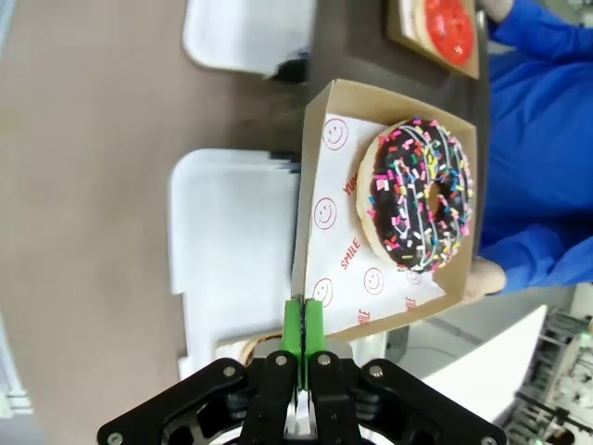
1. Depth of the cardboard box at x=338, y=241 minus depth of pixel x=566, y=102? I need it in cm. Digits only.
-21.4
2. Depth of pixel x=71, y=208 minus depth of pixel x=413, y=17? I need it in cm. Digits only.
7.5
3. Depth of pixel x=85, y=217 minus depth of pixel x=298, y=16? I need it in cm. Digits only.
-7.7
